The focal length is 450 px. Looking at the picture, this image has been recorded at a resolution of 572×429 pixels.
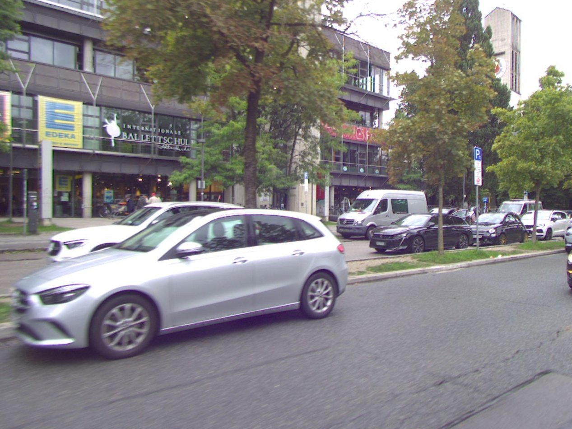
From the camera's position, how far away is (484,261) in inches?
521

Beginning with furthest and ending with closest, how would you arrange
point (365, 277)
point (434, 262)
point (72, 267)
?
point (434, 262), point (365, 277), point (72, 267)

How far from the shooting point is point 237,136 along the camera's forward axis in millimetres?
26435

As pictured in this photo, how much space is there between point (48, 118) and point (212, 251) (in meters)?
27.1

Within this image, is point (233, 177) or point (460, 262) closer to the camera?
point (460, 262)

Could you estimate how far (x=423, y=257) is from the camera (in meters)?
12.9

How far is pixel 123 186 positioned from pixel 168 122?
7840 mm

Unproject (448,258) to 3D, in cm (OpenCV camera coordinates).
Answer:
(468, 123, 1273)

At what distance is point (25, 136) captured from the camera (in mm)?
27835

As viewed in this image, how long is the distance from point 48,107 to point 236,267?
27.3 m

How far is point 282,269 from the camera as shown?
19.6 ft

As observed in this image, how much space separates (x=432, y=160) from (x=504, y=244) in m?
6.82

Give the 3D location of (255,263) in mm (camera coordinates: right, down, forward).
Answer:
(-384, 596, 5746)

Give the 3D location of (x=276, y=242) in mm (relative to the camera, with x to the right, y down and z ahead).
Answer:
(-143, 391, 6603)

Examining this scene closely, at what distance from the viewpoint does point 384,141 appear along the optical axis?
13.7m

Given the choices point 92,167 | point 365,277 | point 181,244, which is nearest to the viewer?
point 181,244

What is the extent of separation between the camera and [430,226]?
50.7ft

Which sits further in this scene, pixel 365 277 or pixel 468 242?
pixel 468 242

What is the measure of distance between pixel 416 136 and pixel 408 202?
39.2 ft

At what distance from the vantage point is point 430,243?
15.5m

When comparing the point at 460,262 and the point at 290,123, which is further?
the point at 290,123

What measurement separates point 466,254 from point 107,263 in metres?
12.0

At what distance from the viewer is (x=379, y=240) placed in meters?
15.4
